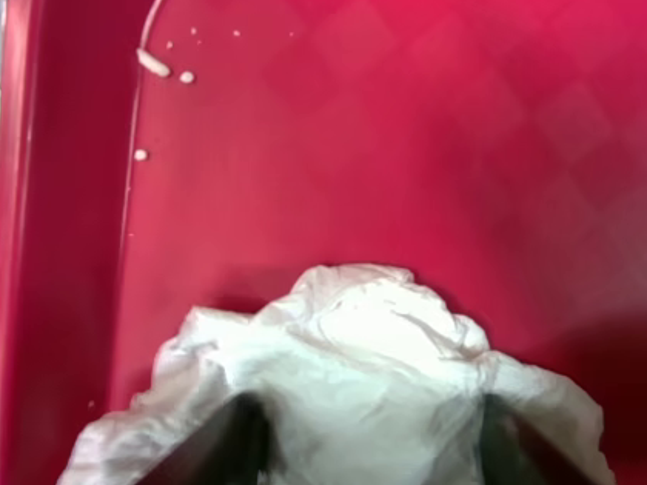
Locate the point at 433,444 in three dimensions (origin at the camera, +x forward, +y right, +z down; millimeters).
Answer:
(86, 19, 35)

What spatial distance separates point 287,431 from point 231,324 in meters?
0.02

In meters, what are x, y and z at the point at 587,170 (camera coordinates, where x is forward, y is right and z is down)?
(0.097, 0.054, -0.015)

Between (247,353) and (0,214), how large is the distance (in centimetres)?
4.6

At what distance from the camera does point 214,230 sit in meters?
0.10

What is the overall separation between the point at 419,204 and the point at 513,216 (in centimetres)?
1.9

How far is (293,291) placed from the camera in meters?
0.09

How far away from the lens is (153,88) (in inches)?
3.87

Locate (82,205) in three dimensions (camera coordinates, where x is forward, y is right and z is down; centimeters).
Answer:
(9.7, -4.4, -0.7)

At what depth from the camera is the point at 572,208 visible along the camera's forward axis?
98mm

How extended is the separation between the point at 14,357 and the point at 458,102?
3.60 inches

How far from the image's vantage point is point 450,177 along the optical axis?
98mm

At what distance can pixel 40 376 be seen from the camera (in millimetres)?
94

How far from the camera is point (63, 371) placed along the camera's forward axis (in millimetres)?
99

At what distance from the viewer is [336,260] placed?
10.1cm

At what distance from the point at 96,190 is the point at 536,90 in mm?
87

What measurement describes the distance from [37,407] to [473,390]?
0.258ft

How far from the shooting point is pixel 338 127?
3.84 inches
